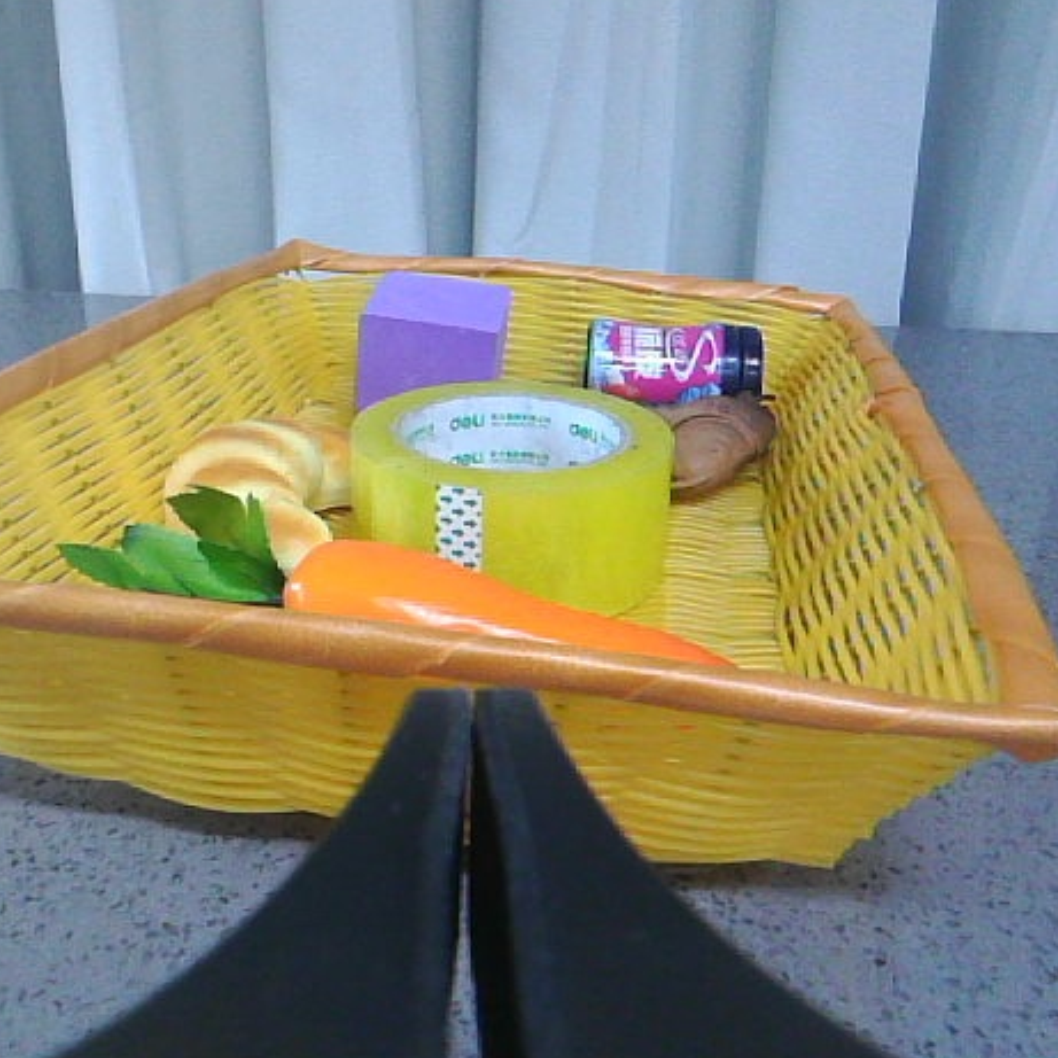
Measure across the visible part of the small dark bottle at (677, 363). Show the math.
Physical size ≈ 7.7 cm
Edge pixels: (589, 359), (763, 368)
Size in pixels = √((763 - 589)² + (368 - 359)²) = 174 px
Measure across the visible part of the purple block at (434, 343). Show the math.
Physical size ≈ 6.3 cm
Edge pixels: (358, 339), (507, 348)
Size in pixels = √((507 - 358)² + (348 - 339)²) = 149 px
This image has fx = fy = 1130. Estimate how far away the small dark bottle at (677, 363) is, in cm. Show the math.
Distance from the camera = focal length × physical size / size in pixels = 1130 × 7.7 / 174 = 50.0 cm
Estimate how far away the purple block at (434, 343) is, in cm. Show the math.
Distance from the camera = focal length × physical size / size in pixels = 1130 × 6.3 / 149 = 47.8 cm
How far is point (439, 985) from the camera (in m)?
0.064
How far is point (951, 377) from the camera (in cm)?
63.7
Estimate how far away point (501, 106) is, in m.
0.698
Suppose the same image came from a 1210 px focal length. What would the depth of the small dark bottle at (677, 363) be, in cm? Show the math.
Distance from the camera = focal length × physical size / size in pixels = 1210 × 7.7 / 174 = 53.5 cm
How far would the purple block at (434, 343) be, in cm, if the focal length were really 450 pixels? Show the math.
Distance from the camera = focal length × physical size / size in pixels = 450 × 6.3 / 149 = 19.0 cm
